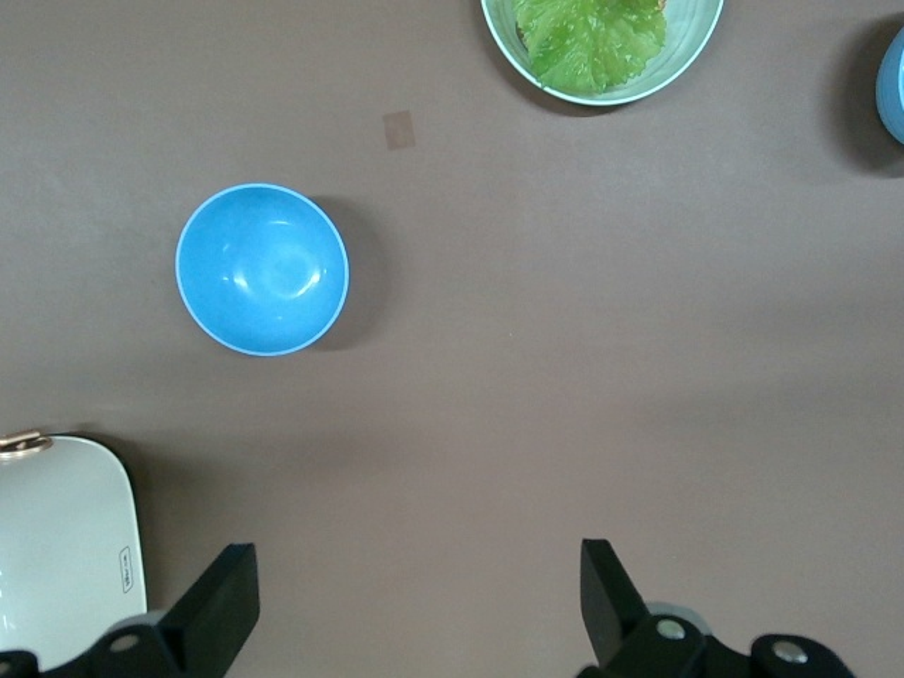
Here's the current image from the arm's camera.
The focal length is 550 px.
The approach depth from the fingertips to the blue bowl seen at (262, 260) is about thirty-one centimetres.
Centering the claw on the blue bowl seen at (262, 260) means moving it sixteen centimetres to the left and eleven centimetres up.
